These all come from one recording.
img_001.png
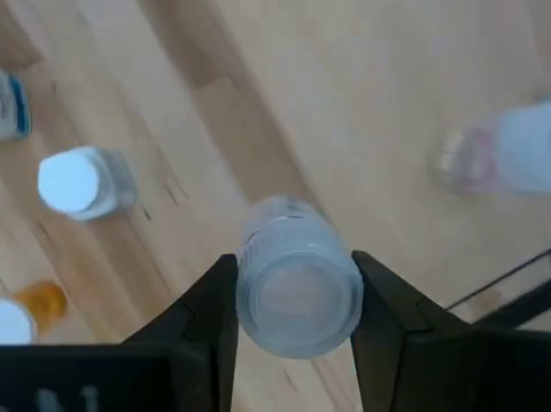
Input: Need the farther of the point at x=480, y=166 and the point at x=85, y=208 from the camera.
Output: The point at x=85, y=208
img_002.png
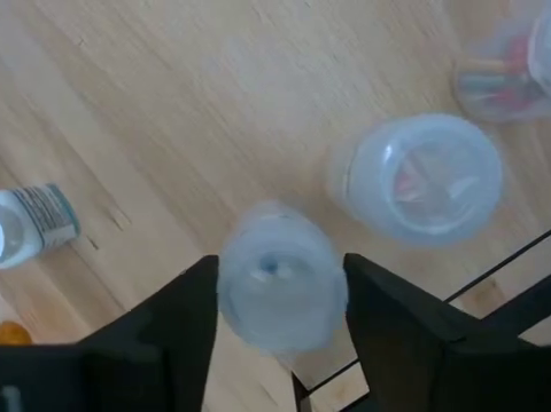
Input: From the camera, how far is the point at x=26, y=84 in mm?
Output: 278 millimetres
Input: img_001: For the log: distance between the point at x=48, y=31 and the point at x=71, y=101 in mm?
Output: 61 millimetres
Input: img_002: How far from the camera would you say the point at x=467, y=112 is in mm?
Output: 146 millimetres
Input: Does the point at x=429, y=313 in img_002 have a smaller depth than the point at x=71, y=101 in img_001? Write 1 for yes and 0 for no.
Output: 1
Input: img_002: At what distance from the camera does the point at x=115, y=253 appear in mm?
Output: 297 millimetres
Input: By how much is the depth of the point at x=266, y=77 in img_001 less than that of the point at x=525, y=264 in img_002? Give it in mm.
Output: 136 millimetres
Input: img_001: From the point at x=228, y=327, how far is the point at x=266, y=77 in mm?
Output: 130 millimetres
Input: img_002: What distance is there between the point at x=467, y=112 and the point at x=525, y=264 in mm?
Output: 225 millimetres
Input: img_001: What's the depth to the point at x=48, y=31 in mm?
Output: 298 millimetres
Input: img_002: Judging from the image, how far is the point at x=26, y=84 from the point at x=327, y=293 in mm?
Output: 301 millimetres
